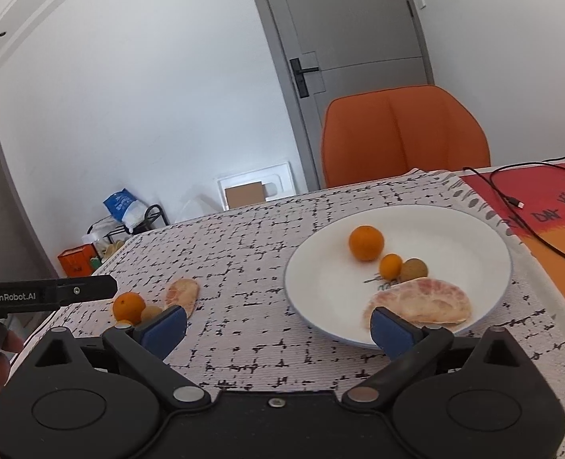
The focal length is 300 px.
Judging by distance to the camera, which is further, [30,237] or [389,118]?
[30,237]

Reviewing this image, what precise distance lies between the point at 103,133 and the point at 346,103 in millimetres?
1803

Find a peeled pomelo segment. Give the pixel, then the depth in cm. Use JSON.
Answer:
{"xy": [424, 303], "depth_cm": 20.7}

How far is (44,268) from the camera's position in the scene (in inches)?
83.89

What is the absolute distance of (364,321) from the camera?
0.22 m

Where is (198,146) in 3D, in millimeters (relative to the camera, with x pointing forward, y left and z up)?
(1770, 524, 522)

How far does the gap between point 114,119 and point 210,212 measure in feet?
3.17

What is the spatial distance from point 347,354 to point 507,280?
0.14 metres

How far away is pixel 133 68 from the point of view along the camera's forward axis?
1.55 meters

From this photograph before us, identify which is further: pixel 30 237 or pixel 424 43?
pixel 30 237

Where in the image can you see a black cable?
(515, 206)

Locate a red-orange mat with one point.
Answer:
(547, 209)

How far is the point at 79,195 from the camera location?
78.30 inches

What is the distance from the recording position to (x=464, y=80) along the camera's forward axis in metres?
1.06

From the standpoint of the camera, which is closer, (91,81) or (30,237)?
(91,81)

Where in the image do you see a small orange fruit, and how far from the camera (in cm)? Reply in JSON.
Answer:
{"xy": [391, 265], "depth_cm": 26.2}

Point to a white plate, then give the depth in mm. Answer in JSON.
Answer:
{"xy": [316, 269], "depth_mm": 292}

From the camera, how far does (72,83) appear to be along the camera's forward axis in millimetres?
1594

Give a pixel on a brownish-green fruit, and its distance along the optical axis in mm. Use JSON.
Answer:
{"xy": [414, 270], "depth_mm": 240}

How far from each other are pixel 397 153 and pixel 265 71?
1.11 m

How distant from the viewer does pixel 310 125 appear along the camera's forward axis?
163.7 cm

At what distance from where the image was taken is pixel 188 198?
1.93 meters

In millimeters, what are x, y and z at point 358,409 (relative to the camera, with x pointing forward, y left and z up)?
(51, -16, -37)
